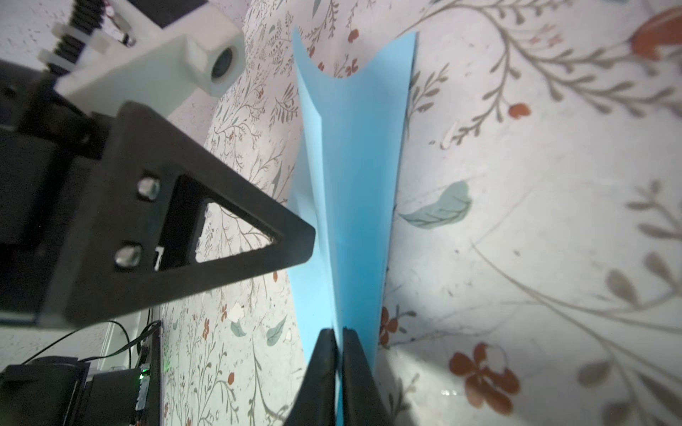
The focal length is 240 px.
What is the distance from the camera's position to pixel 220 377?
19.1 centimetres

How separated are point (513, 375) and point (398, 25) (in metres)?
0.152

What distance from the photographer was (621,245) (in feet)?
0.181

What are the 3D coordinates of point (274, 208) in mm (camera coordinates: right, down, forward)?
(-28, 1, 102)

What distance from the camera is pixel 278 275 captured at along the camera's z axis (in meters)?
0.161

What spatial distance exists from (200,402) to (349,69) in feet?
0.916

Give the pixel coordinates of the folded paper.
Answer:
(353, 184)

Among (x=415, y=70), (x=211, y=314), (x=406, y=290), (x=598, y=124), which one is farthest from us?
(x=211, y=314)

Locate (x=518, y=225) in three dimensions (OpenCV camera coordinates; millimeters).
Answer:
(53, 5, 70)

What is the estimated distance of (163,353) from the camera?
33.9 centimetres

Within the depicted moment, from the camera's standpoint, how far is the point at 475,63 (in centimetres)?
9.2

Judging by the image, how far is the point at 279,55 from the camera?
27.0cm

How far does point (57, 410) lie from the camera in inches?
9.77

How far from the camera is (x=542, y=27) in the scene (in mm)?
78

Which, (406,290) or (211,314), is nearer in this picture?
(406,290)

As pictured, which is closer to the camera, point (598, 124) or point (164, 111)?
point (598, 124)

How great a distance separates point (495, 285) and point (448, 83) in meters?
0.076

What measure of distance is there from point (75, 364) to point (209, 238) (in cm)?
20.2
